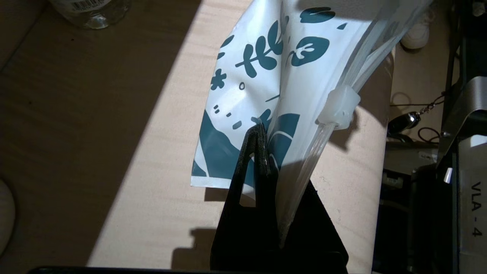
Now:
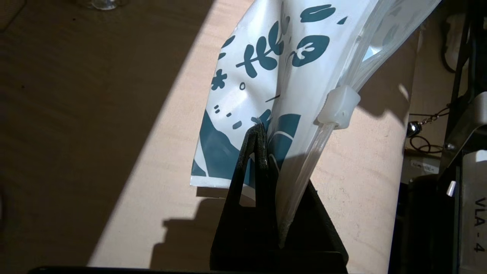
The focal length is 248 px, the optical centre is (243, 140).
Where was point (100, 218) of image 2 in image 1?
[100, 215]
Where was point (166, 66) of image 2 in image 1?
[155, 74]
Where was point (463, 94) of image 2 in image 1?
[456, 82]
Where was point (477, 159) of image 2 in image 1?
[471, 144]
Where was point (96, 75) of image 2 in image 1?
[93, 87]
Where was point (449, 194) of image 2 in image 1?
[447, 181]
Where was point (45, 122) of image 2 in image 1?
[50, 132]
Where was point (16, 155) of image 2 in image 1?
[26, 162]
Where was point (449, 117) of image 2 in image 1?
[445, 105]
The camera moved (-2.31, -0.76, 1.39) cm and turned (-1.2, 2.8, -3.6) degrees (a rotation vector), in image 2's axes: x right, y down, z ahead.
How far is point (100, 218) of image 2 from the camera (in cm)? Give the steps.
Match in image 1: (100, 215)
Lens distortion: small
Without the rotation = (100, 215) rotated by (1.2, -2.8, 3.6) degrees = (80, 202)
Parallax in x = 80 − 100 = -20 px
Pixels from centre = 80 − 243 = -163 px
Depth = (focal length × move right − pixels from centre × move ahead) / parallax = (248 × (-2.31) − (-163) × 1.39) / (-20) = (-572.88 − (-226.57)) / (-20) = -346.31 / (-20) = 17.3 cm
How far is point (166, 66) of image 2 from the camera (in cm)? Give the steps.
Match in image 1: (155, 74)
Lens distortion: small
Without the rotation = (155, 74) rotated by (1.2, -2.8, 3.6) degrees = (145, 61)
Parallax in x = 145 − 166 = -21 px
Pixels from centre = 145 − 243 = -98 px
Depth = (focal length × move right − pixels from centre × move ahead) / parallax = (248 × (-2.31) − (-98) × 1.39) / (-21) = (-572.88 − (-136.22)) / (-21) = -436.66 / (-21) = 20.8 cm
